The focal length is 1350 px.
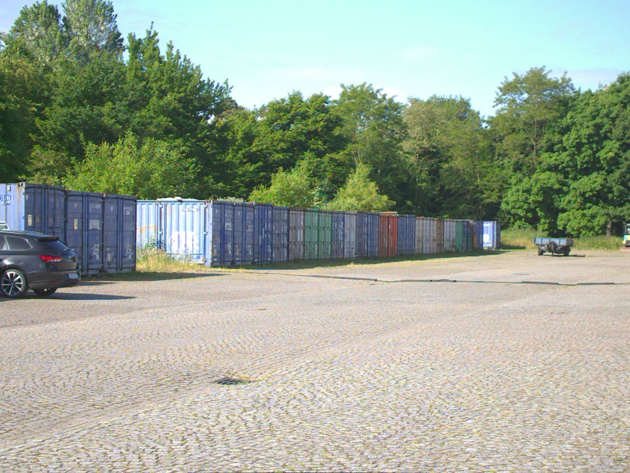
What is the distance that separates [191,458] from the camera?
9.33m

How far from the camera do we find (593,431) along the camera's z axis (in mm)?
10371

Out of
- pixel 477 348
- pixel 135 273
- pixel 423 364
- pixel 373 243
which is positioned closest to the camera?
pixel 423 364

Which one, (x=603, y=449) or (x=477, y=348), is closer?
(x=603, y=449)

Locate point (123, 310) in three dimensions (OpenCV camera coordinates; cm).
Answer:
(-381, 146, 2683)

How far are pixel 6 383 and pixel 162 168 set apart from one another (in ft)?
161

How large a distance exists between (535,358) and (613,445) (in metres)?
7.28

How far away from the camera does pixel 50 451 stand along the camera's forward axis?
32.0 feet

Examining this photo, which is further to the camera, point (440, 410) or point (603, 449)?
point (440, 410)

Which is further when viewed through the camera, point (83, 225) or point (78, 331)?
point (83, 225)

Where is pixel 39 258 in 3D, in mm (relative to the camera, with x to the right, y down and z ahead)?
(-5894, 466, 28830)

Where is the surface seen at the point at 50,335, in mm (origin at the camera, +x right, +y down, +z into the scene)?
(-3972, 1474, 20229)

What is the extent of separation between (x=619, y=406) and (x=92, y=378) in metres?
5.49

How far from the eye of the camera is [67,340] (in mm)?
19004

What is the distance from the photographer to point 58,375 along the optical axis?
46.9ft

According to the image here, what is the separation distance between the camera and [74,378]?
14.2 m

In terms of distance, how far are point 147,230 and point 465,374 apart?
1188 inches

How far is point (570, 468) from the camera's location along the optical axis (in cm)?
864

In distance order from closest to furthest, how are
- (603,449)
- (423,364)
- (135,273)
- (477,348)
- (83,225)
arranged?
(603,449)
(423,364)
(477,348)
(83,225)
(135,273)

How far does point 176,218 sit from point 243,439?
42193mm

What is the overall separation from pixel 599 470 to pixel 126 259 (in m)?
35.2

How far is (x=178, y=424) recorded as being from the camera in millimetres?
11121

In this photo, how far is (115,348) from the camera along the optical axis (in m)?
17.8
